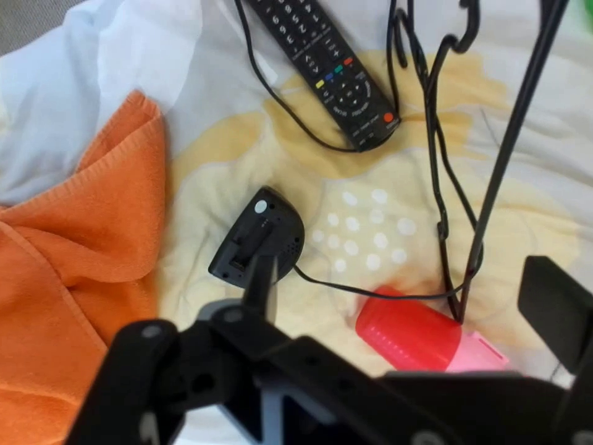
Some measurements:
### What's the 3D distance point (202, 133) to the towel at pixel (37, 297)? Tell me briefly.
roughly 21.3 cm

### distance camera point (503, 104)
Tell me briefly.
42.2 cm or so.

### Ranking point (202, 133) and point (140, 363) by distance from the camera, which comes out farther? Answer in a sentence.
That's point (202, 133).

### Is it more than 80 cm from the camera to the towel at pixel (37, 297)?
no

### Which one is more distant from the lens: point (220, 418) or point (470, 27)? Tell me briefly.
point (220, 418)

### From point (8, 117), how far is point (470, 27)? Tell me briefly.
roughly 44.6 cm

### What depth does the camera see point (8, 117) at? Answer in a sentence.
It's 45.2 cm away.

